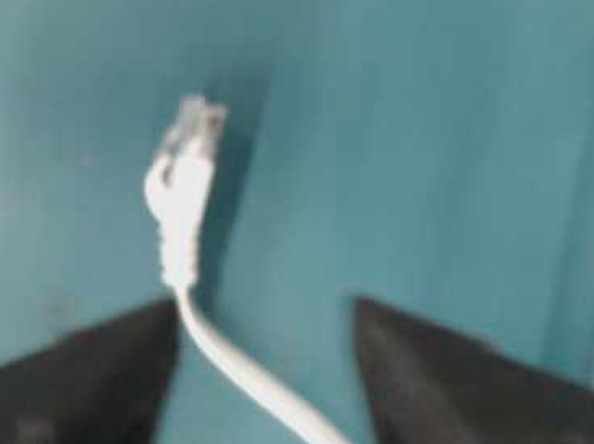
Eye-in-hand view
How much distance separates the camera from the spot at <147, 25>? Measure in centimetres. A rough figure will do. The spot at <147, 25> has a depth from the camera of 24 cm.
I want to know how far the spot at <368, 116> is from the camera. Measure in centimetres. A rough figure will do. Measured from the camera, the spot at <368, 116> is 23 cm away.
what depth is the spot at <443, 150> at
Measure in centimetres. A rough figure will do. The depth of the spot at <443, 150> is 23 cm.
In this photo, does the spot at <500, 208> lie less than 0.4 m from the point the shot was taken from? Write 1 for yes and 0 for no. 1
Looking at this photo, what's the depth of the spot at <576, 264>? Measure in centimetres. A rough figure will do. The estimated depth of the spot at <576, 264> from the camera is 23 cm.
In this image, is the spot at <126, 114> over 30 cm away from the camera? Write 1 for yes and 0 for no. 0
